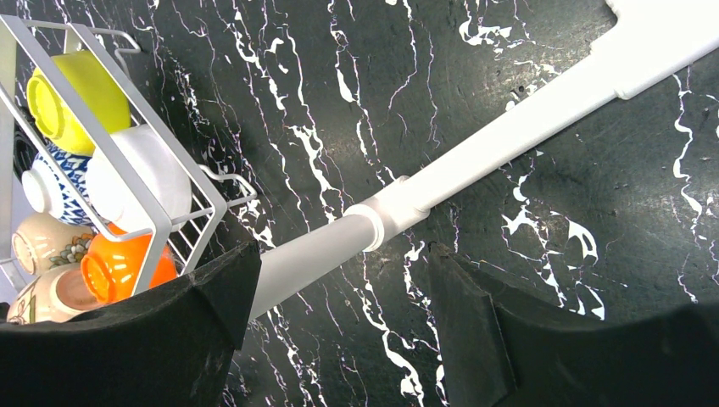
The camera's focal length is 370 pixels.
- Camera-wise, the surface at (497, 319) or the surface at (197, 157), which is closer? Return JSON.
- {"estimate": "surface at (497, 319)"}
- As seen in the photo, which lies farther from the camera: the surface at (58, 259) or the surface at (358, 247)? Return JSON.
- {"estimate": "surface at (58, 259)"}
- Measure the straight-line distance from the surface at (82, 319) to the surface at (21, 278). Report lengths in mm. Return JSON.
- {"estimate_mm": 658}
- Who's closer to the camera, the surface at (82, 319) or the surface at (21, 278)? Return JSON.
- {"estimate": "surface at (82, 319)"}
